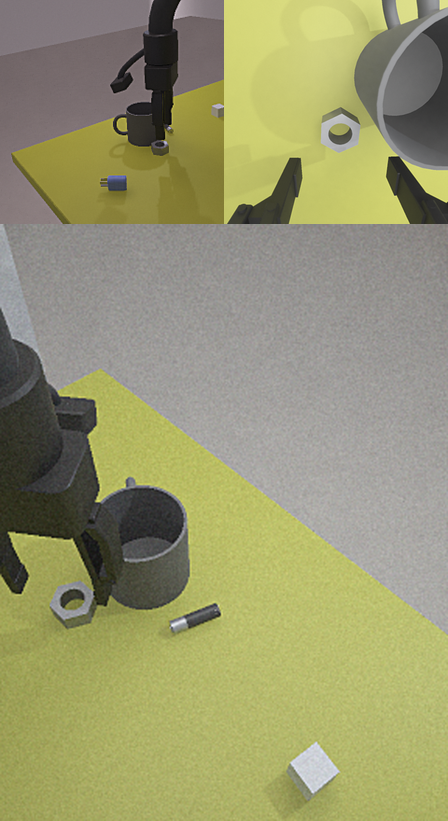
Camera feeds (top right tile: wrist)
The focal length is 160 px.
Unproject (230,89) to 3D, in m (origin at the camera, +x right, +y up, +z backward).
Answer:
(-0.107, 0.023, -0.167)

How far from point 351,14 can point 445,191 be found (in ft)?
0.816

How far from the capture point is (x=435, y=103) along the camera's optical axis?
16.2 centimetres

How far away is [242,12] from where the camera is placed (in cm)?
14.4

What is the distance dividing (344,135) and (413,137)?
0.248 ft

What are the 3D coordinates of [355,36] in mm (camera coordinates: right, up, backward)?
(18, 71, -153)

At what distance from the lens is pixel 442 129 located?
13.4 centimetres

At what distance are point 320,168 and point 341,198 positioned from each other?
0.057 metres

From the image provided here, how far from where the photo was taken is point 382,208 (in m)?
0.231

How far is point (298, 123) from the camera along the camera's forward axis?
18.2cm

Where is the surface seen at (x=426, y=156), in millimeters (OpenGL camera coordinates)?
(60, -29, -109)

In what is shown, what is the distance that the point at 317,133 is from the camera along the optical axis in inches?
7.37

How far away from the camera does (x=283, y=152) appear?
0.638 feet

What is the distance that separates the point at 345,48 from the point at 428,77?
0.088 meters

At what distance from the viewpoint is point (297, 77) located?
16.5 cm

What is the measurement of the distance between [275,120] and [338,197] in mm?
132

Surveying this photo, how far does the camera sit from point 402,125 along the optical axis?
0.155 meters
